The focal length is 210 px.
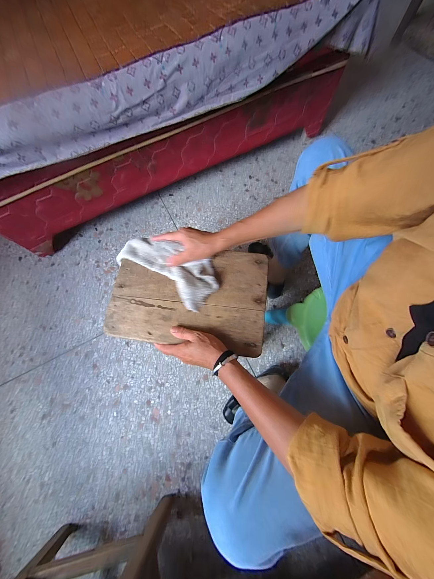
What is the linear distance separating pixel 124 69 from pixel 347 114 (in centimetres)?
108.8

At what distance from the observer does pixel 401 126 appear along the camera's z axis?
40.78 inches

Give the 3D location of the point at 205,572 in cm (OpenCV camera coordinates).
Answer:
(-3.2, 75.8, 56.1)

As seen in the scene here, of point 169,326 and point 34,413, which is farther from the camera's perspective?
point 34,413

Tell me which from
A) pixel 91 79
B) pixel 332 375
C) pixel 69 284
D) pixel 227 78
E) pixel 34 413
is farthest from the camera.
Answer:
pixel 69 284

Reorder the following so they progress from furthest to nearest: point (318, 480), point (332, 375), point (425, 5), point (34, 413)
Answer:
1. point (425, 5)
2. point (34, 413)
3. point (332, 375)
4. point (318, 480)

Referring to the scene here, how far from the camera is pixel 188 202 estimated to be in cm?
90.9

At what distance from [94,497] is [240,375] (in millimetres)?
684

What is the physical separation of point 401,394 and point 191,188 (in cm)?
95.9

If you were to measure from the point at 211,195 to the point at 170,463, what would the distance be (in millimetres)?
984

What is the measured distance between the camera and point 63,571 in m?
0.454

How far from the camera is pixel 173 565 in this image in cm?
56.6

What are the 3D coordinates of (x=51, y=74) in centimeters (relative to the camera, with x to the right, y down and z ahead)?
(-39.9, -51.7, 50.3)

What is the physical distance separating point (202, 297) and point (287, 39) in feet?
2.383

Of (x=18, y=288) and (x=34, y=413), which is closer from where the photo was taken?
(x=34, y=413)

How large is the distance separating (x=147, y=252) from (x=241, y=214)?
1.880ft

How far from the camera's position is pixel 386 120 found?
41.06 inches

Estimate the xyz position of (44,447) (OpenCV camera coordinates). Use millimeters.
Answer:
(-546, 498, 661)

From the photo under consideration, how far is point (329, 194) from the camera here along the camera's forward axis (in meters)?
0.315

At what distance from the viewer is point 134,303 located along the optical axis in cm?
42.3

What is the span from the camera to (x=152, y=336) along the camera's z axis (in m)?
0.401

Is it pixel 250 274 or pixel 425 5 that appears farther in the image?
pixel 425 5

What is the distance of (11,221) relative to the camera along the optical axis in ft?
2.147
